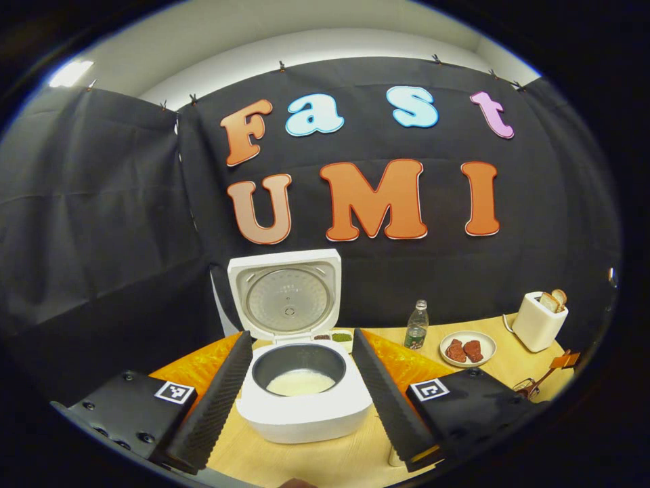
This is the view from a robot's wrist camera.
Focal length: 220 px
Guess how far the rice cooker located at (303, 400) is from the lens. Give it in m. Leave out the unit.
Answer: 0.264
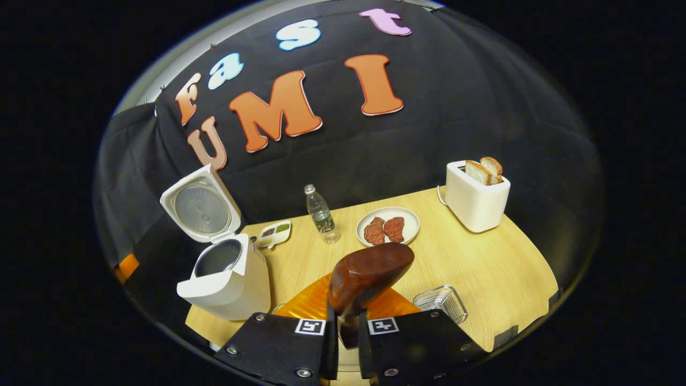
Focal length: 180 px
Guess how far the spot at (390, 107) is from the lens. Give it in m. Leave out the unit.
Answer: 0.529
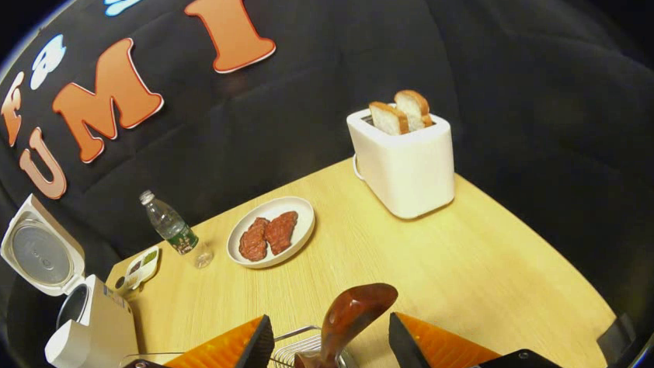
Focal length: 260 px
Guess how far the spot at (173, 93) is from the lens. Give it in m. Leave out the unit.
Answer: 0.500
